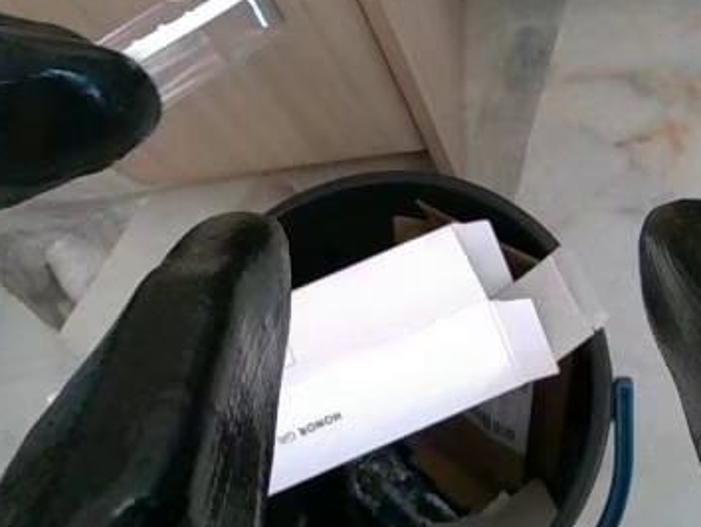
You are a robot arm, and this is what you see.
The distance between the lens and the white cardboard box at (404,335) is 500 mm.
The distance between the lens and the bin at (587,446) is 483 mm.
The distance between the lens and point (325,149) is 782 mm.
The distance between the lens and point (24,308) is 989 mm.
